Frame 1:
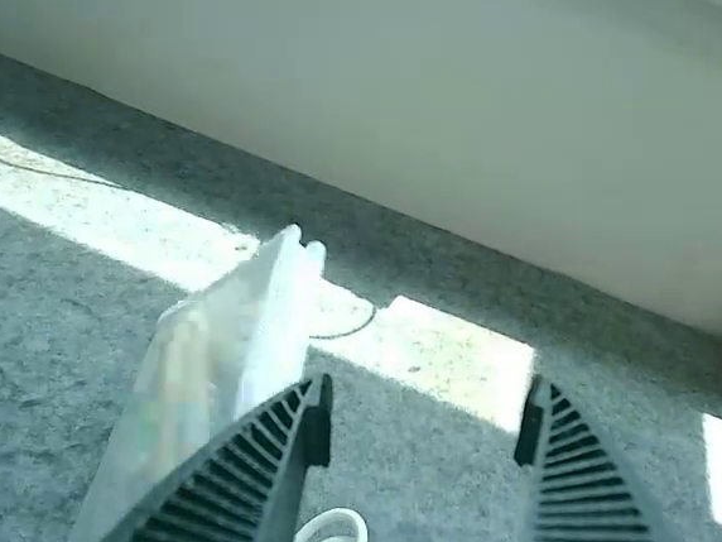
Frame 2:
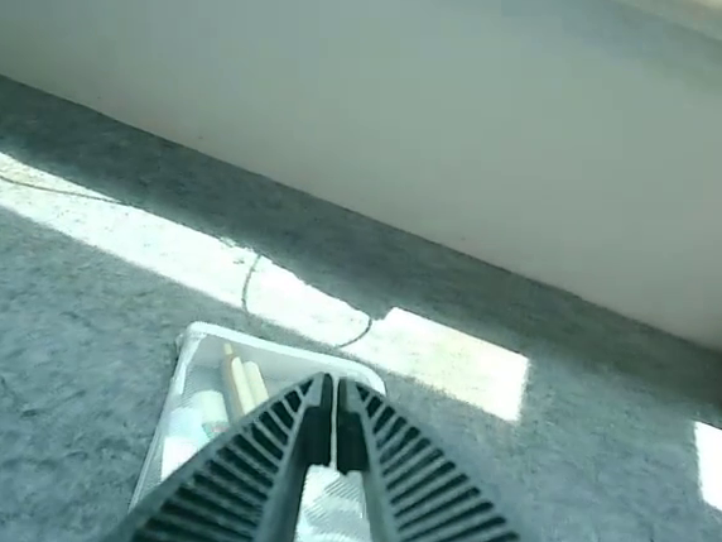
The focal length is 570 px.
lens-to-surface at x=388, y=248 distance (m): 0.499
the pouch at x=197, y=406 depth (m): 0.322
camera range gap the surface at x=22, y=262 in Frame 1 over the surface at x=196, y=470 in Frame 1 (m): 0.266
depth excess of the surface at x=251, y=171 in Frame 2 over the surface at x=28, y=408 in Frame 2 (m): 0.235
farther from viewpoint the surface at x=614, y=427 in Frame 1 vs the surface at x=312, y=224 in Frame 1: surface at x=312, y=224 in Frame 1
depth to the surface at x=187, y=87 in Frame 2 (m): 0.497
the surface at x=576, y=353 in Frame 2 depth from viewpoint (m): 0.462
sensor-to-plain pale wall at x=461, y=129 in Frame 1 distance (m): 0.468
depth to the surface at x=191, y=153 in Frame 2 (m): 0.524
